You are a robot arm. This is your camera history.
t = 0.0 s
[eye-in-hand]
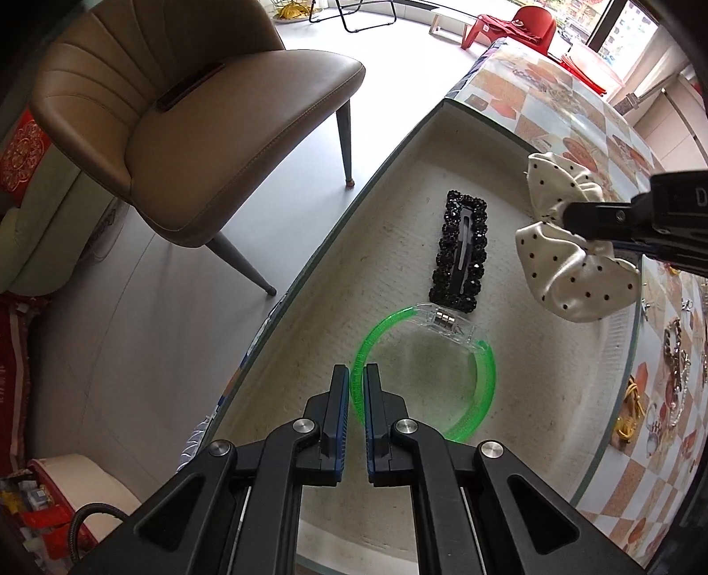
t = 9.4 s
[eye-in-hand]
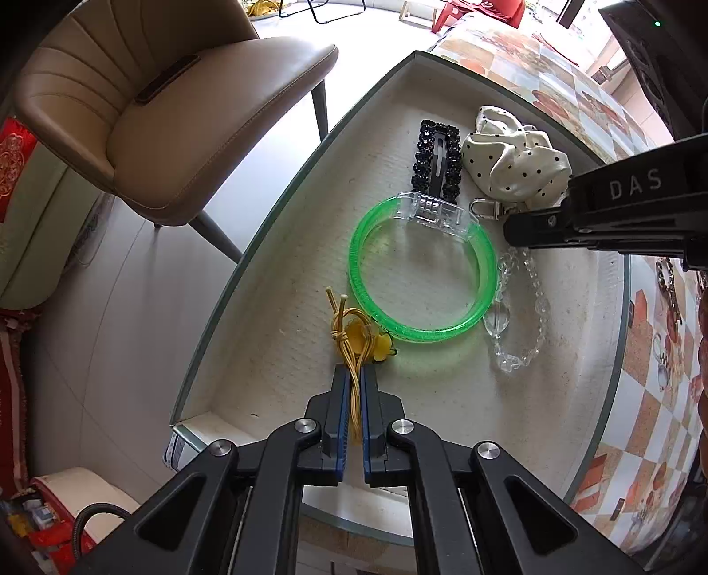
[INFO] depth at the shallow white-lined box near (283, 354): 129 millimeters
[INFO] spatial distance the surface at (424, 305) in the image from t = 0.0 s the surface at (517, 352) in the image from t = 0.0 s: 66 millimeters
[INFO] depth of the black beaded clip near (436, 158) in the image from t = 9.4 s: 151 millimeters
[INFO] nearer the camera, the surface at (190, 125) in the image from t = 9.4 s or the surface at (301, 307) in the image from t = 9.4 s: the surface at (301, 307) in the image from t = 9.4 s
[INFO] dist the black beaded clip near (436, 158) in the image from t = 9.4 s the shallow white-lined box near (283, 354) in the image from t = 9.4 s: 143 millimeters
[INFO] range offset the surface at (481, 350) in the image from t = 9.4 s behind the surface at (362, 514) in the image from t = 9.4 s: 36 millimeters
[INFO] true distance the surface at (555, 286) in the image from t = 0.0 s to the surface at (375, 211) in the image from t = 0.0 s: 107 millimeters
